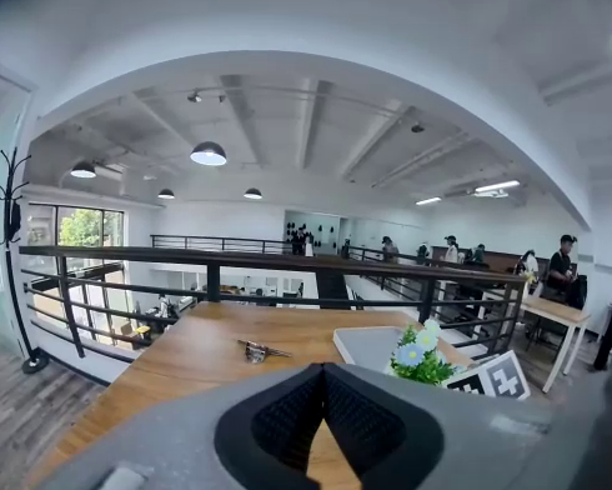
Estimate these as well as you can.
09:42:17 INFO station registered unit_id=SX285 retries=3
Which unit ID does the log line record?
The log line records the unit ID SX285.

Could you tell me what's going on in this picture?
A gripper hovers over a wooden table holding a small metallic object, a pale tray, flowers and a black-and-white marker card, with a railing and people at other tables in a bright, open two-level workspace beyond.

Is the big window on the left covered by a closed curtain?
No, the window is uncovered and greenery shows through it.

For this image, determine the depth of pixel (x=327, y=209).
724 centimeters

Which is nearer in depth, pixel (x=396, y=135) or pixel (x=439, y=180)?
pixel (x=396, y=135)

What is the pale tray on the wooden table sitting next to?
The tray is next to a bunch of artificial-looking flowers with green leaves.

Could you estimate how far the flower @ (x=420, y=353) is from the camera?
27 centimeters

